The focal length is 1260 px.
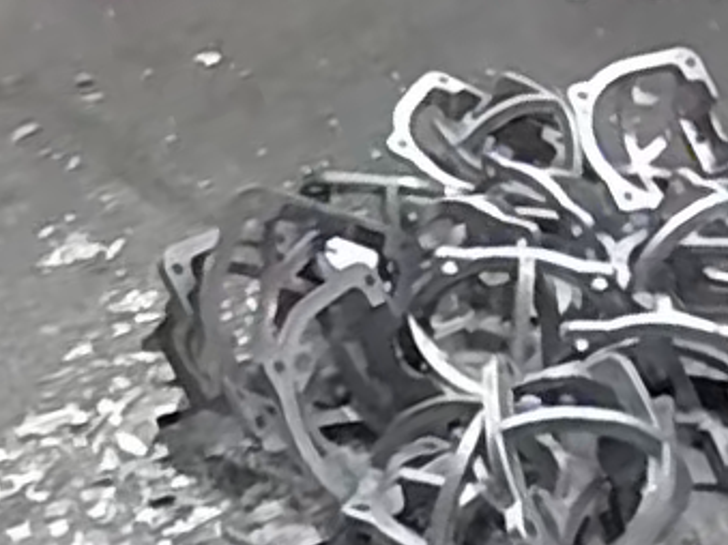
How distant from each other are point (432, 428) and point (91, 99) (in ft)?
1.448

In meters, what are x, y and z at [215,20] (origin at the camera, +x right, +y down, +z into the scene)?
(-0.104, -0.177, 0.881)

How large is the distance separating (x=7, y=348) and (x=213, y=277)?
0.491 feet

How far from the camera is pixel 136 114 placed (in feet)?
2.584

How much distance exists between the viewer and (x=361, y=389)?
52.0cm

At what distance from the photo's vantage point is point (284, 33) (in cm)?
85.1

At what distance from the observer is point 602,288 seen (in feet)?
1.568

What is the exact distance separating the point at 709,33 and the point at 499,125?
9.26 inches

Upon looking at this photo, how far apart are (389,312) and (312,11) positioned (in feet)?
1.351

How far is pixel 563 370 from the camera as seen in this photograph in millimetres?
443

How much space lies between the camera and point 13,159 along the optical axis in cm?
75.6

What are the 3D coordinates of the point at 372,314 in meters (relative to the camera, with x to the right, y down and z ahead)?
(0.004, 0.016, 0.505)

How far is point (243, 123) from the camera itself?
0.756m

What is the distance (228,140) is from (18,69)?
19.5 centimetres

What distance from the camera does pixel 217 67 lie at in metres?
0.821

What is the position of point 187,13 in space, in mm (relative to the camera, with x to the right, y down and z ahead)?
(-127, -188, 911)

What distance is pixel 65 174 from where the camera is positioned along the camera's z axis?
2.396ft
